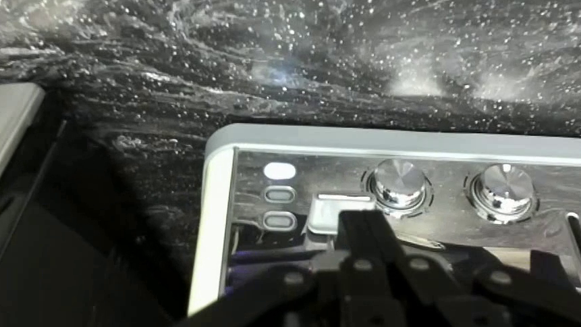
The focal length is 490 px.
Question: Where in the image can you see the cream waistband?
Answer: I can't tell, because I don't see any cream waistband.

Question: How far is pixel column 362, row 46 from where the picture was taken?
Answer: Roughly 0.272 m.

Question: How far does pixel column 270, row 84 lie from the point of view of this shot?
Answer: Maybe 0.289 m.

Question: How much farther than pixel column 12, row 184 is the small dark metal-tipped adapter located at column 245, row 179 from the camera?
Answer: I don't see a small dark metal-tipped adapter.

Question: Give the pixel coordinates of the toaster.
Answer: column 454, row 221

